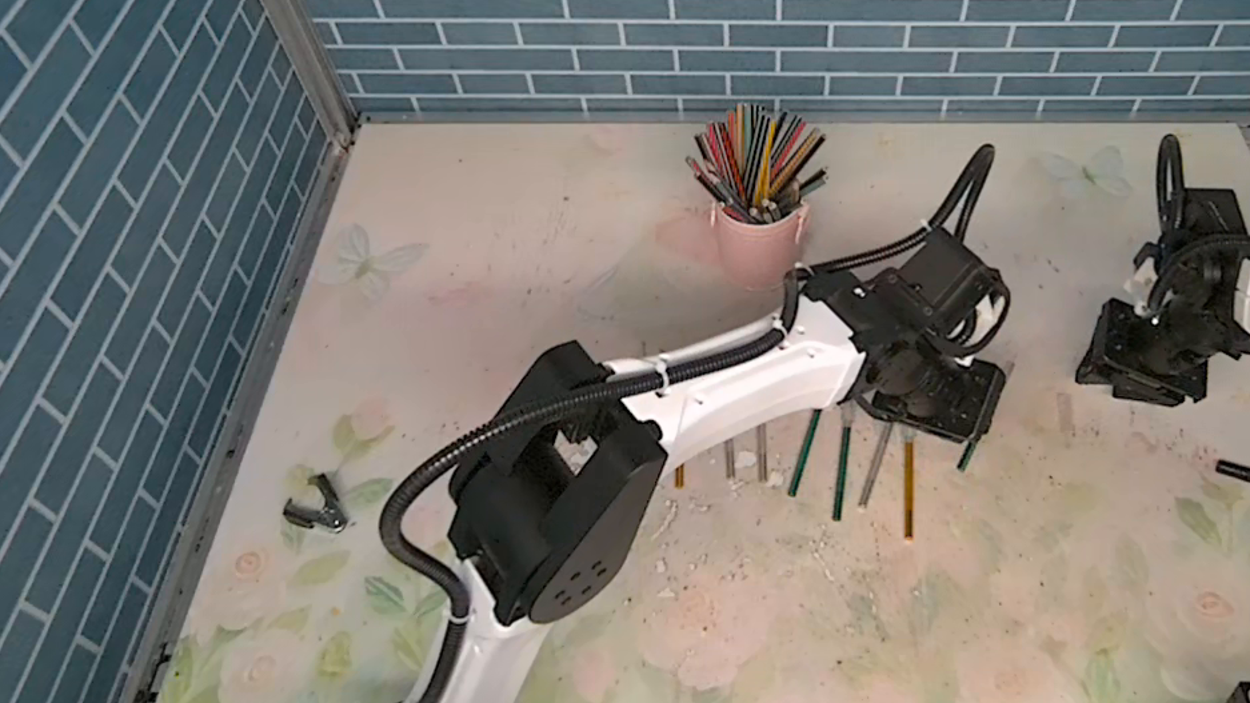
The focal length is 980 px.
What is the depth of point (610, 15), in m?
1.158
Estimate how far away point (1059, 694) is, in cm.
81.5
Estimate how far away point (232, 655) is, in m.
0.832
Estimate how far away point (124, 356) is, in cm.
85.8
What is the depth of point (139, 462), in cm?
87.6
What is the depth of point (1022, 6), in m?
1.141
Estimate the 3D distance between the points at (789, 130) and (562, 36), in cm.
33.7
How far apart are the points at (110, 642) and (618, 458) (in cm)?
64.2
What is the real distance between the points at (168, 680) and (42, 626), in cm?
11.2
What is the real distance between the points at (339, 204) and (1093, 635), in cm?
92.3
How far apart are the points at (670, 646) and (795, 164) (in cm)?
46.6
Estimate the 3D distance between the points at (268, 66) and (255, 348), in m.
0.318
